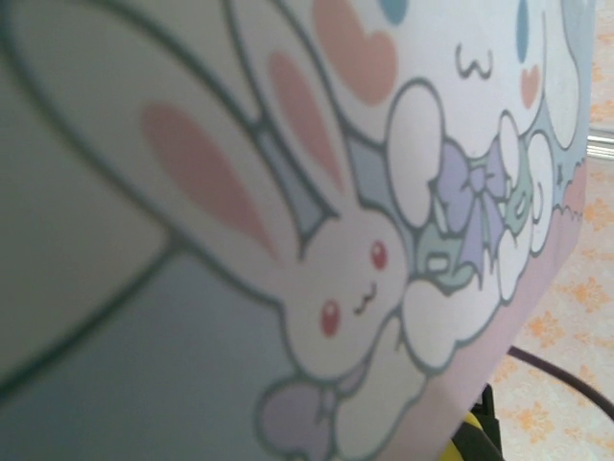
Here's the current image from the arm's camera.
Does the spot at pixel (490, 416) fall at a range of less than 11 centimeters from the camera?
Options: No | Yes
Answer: No
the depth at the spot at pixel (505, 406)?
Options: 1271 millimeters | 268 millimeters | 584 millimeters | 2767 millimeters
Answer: 584 millimeters
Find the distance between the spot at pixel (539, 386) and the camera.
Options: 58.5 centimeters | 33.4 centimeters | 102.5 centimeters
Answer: 58.5 centimeters
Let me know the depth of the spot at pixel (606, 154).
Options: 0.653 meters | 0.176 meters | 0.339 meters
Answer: 0.653 meters
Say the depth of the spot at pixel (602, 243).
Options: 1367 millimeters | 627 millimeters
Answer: 627 millimeters
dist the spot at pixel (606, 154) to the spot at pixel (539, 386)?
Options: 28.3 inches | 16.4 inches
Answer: 16.4 inches
